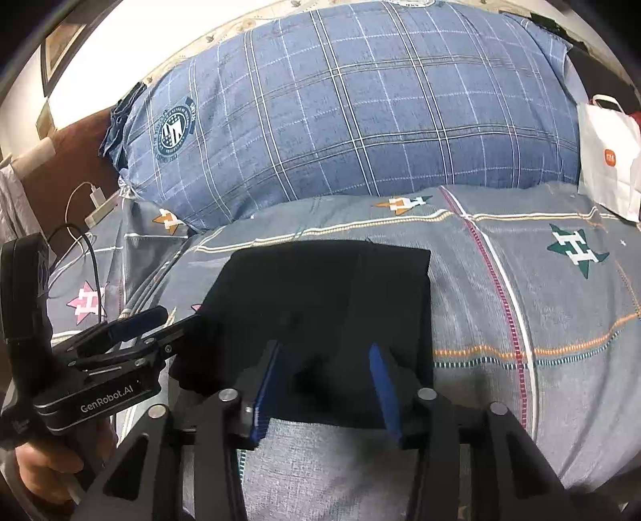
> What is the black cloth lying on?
a grey bedsheet
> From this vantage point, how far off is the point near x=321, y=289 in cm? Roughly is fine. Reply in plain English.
Estimated at 18 cm.
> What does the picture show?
A robot gripper reaches toward a folded black cloth on a bed with a grey star-patterned sheet and a blue plaid pillow.
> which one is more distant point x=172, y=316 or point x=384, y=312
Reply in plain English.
Point x=172, y=316, it's more distant.
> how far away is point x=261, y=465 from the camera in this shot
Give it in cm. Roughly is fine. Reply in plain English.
15 cm from the camera.
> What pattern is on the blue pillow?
plaid lines
